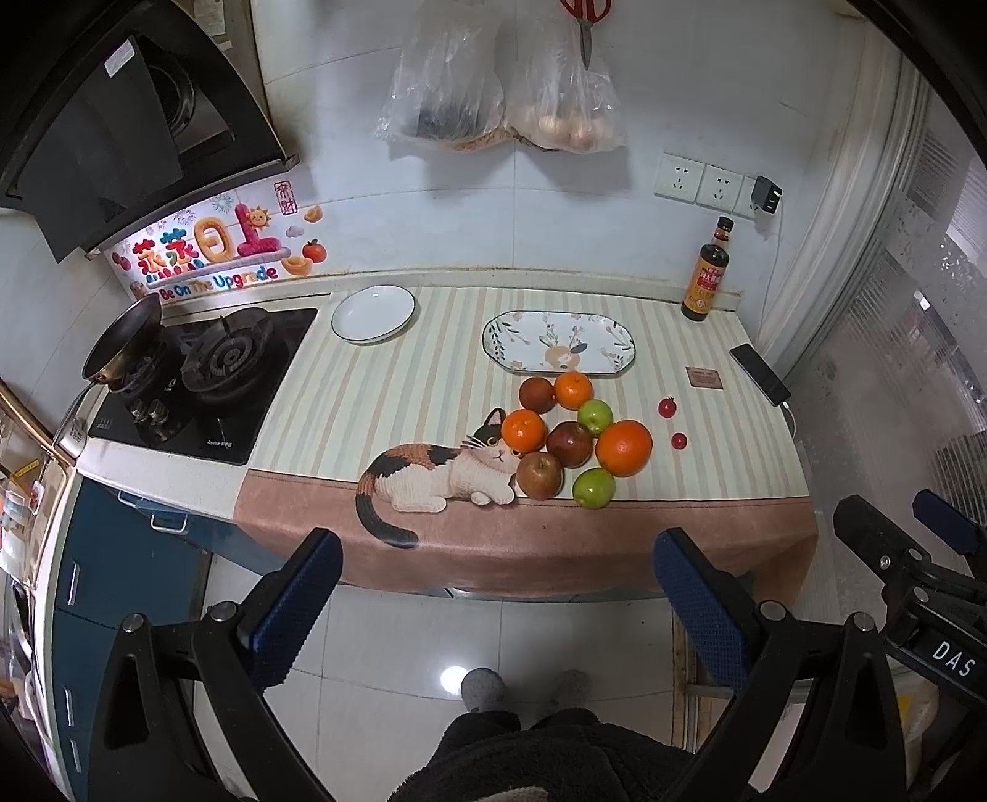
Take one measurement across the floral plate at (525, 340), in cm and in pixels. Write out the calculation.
Actual size ≈ 27.8 cm
Edges: (482, 340), (633, 344)
Apparent size = √((633 − 482)² + (344 − 340)²) = 151 px
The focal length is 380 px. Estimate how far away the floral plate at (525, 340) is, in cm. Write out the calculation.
Distance from the camera = focal length × actual size ÷ apparent size = 380 × 27.8 ÷ 151 = 70.0 cm
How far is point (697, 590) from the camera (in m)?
0.081
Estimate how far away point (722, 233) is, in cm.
57.3
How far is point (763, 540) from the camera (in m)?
0.461
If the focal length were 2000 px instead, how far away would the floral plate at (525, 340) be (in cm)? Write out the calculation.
Distance from the camera = focal length × actual size ÷ apparent size = 2000 × 27.8 ÷ 151 = 368.2 cm
